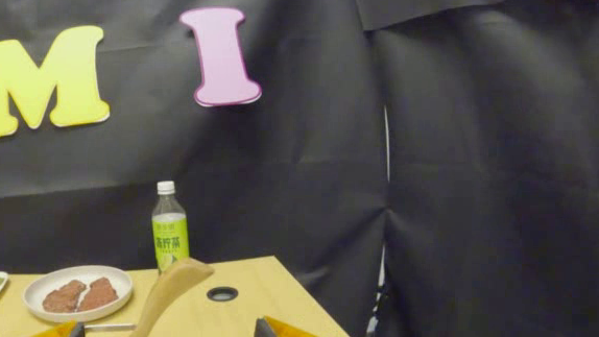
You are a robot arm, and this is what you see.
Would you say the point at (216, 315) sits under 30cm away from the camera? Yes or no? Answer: No
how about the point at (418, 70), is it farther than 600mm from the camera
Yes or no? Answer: Yes
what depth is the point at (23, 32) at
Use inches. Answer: 22.9in or so.
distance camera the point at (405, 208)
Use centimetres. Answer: Somewhere near 91.4cm.
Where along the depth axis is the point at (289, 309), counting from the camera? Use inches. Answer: Depth: 20.1in.
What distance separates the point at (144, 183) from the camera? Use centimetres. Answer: That's 70.9cm.
